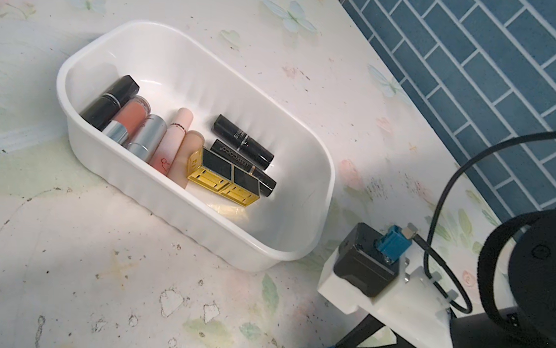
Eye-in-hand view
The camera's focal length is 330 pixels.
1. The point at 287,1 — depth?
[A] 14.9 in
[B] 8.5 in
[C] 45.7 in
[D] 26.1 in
[D]
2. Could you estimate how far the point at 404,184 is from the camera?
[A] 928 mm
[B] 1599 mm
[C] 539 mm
[C]
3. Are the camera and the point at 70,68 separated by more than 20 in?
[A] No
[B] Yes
[A]
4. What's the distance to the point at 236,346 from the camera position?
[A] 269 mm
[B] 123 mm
[A]
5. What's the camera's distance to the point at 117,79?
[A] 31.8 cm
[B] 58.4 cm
[A]
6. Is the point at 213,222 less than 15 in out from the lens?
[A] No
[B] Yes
[B]
